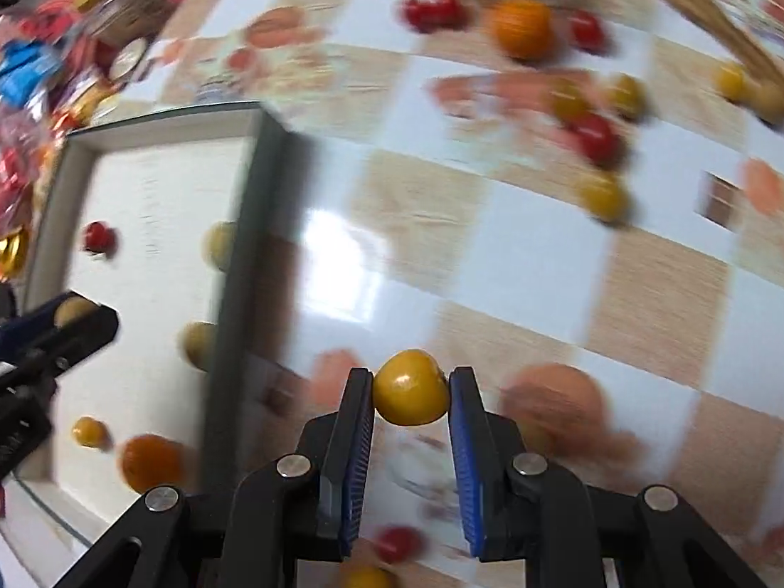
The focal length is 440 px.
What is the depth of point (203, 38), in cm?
29.0
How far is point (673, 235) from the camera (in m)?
0.184
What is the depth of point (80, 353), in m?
0.144
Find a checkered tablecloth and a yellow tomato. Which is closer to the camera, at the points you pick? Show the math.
Checkered tablecloth: at (491, 249), depth: about 20.5 cm
Yellow tomato: at (410, 388), depth: about 11.2 cm
Depths: 11.2 < 20.5
Closer to the camera: yellow tomato
